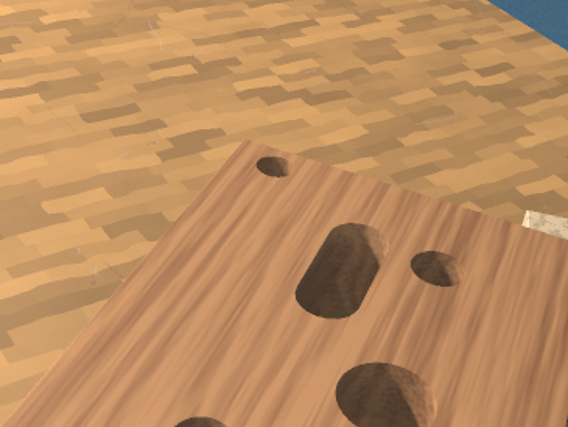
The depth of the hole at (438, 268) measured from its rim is 1.4 centimeters.
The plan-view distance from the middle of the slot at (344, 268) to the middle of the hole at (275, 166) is 6.8 centimeters.
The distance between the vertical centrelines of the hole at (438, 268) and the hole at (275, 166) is 8.4 centimeters.
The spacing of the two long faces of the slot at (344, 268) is 2.3 centimeters.
